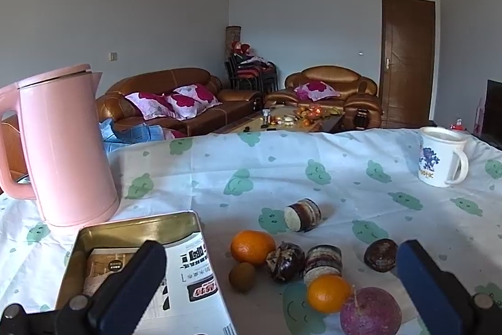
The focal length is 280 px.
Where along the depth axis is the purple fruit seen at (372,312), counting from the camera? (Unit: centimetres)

around 17.5 centimeters

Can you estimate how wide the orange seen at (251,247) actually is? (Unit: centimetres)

around 4.1 centimeters

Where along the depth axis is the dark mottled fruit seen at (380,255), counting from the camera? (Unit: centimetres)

around 27.4 centimeters

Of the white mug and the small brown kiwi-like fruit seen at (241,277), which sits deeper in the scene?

the white mug

